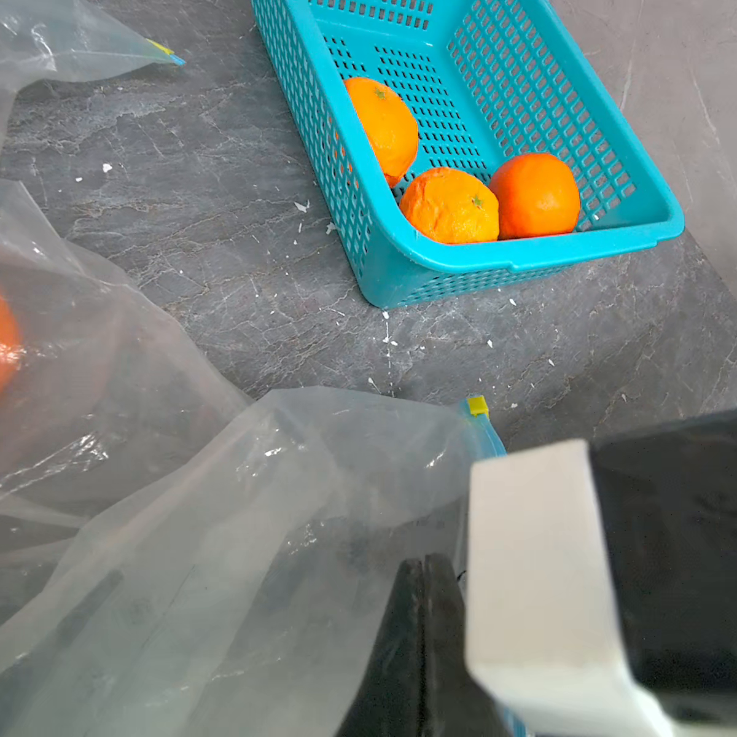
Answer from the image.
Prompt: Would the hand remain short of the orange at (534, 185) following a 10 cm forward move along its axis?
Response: Yes

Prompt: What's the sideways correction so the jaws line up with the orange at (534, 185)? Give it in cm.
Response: From here, 8.2 cm to the right.

